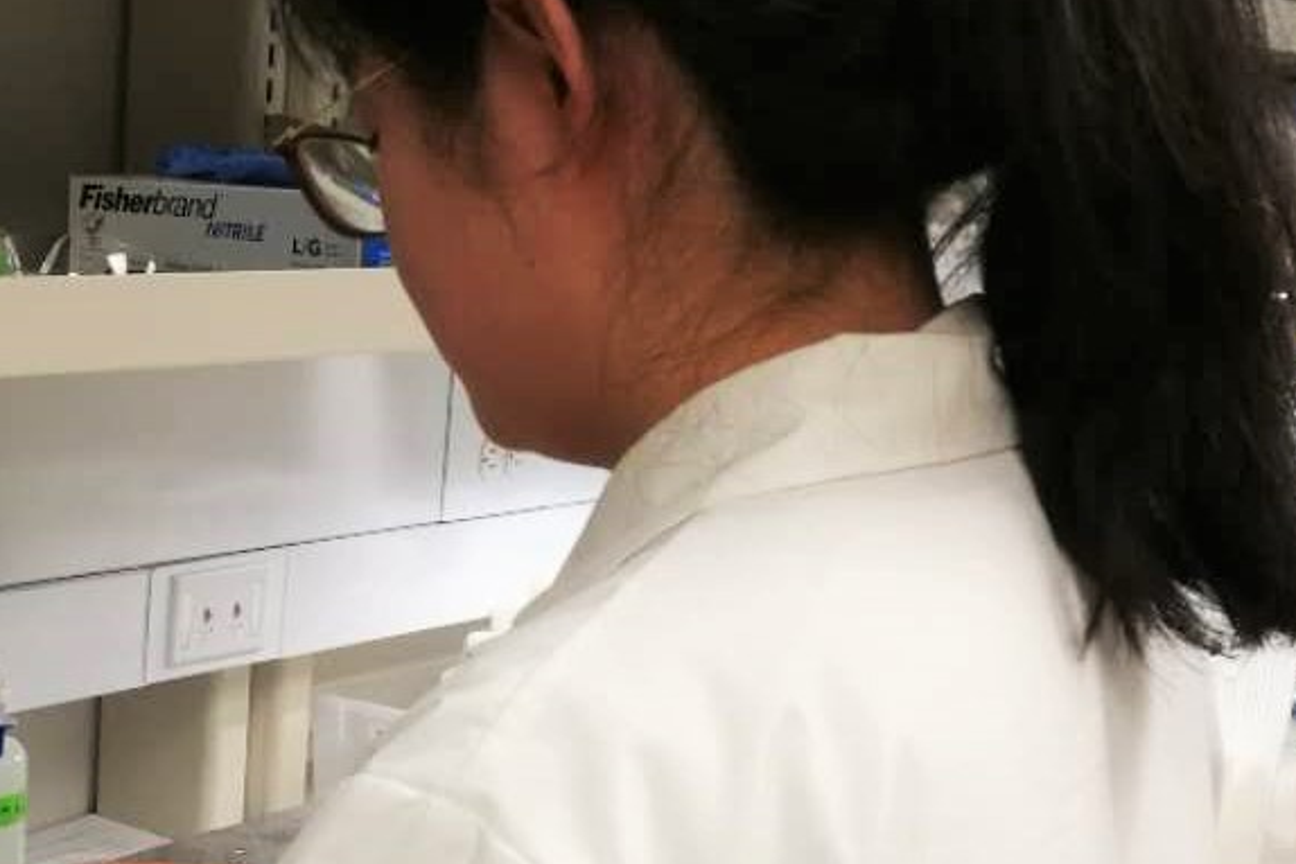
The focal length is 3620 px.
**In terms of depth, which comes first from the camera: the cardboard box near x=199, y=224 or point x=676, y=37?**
point x=676, y=37

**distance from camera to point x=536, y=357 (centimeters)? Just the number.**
117.4

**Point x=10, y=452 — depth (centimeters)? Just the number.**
201.2

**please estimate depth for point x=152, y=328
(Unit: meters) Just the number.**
1.583

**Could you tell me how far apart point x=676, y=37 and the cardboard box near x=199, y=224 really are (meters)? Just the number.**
0.679

